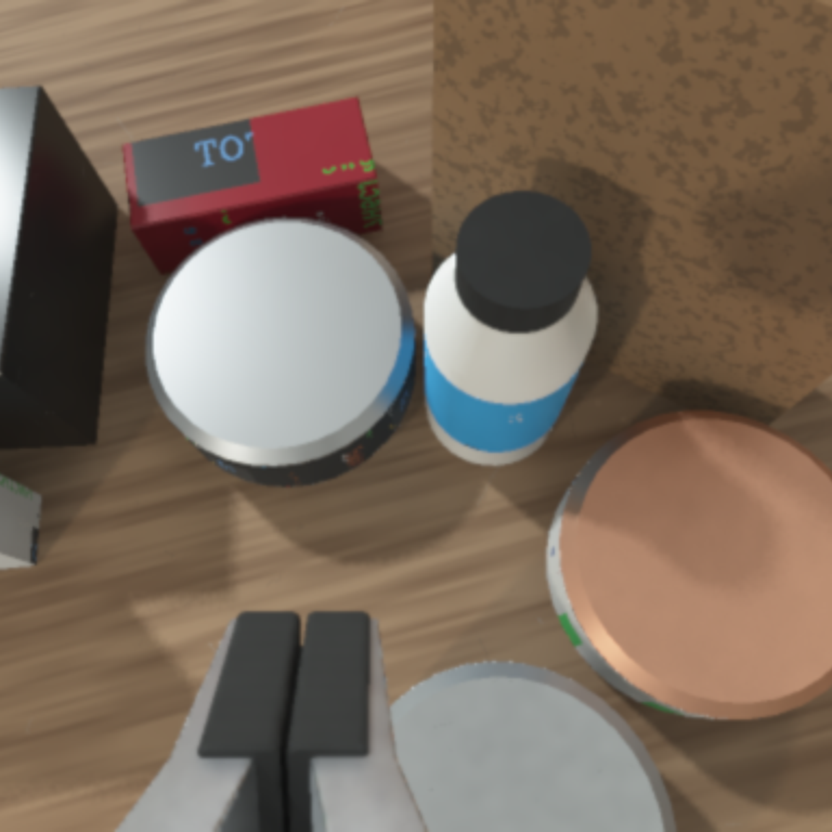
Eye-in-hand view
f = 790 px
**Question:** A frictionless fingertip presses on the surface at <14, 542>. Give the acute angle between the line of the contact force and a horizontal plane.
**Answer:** 0°

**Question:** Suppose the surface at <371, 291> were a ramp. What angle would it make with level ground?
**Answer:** 0°

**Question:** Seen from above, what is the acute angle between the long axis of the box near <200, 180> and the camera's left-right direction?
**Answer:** 12°

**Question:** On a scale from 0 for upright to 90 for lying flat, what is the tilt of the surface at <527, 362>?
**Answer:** 25°

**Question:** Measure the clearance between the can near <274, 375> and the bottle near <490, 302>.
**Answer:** 4 mm

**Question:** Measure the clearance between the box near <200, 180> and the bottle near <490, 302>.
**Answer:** 56 mm

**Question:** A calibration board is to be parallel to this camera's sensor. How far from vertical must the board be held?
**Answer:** 71°

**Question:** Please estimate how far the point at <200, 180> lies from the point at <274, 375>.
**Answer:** 78 mm

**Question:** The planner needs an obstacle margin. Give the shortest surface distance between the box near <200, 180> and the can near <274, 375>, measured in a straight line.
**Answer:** 6 mm

